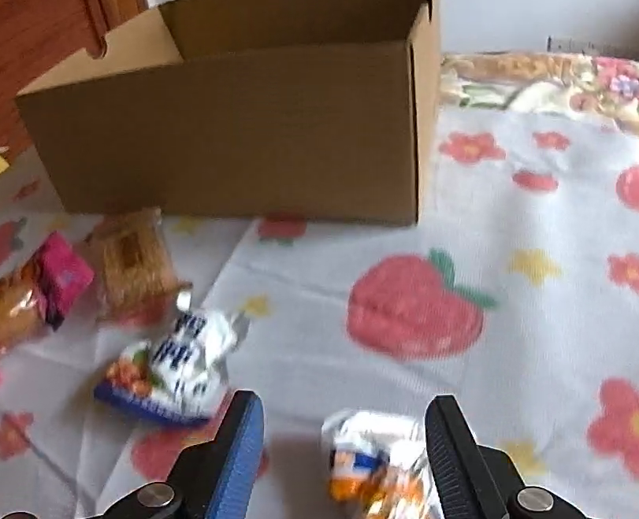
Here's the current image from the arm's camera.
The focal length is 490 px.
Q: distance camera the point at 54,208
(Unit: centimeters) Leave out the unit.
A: 40.3
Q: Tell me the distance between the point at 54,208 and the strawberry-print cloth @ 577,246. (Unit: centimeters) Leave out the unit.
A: 42.9
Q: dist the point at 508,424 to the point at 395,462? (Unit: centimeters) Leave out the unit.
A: 5.6
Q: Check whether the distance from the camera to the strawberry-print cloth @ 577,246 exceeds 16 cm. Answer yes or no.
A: yes
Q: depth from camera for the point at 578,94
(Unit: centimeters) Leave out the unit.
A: 94.1
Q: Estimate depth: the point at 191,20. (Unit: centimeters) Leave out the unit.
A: 46.7
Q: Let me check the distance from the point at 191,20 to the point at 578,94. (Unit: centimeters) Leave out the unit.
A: 87.1
